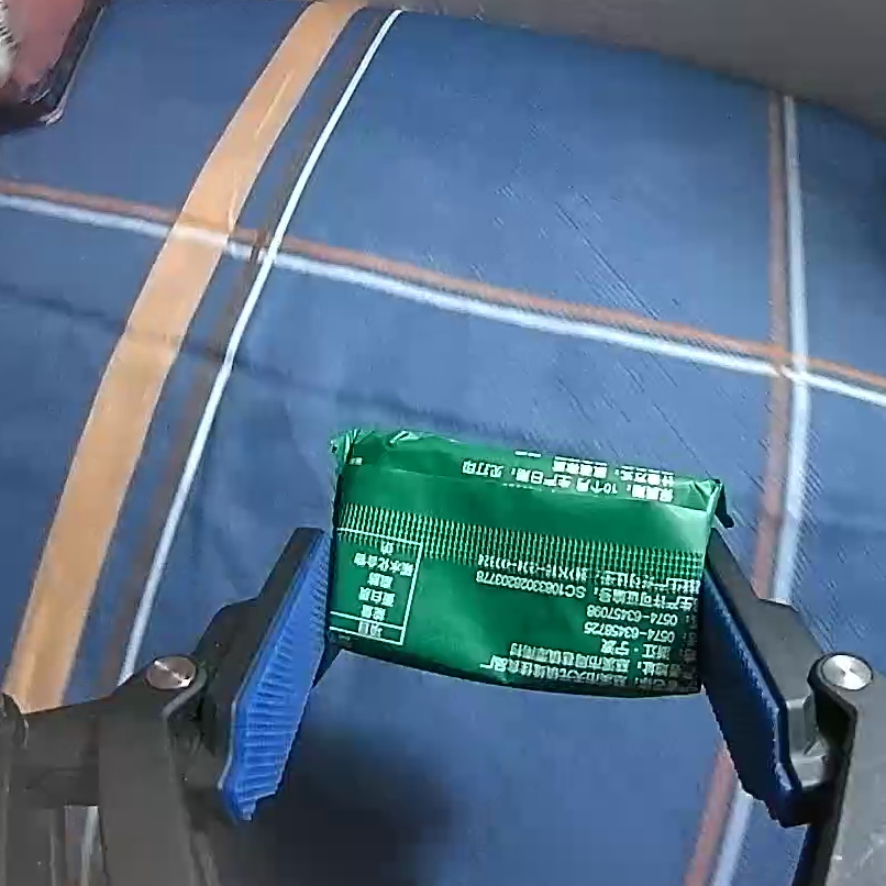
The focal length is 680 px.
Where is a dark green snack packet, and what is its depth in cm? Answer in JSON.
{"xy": [527, 560], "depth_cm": 10.8}
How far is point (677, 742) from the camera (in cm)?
18.3
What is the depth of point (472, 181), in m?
0.262
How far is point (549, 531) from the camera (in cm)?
10.9
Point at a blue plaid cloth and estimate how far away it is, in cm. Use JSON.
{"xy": [505, 274], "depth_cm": 24.5}
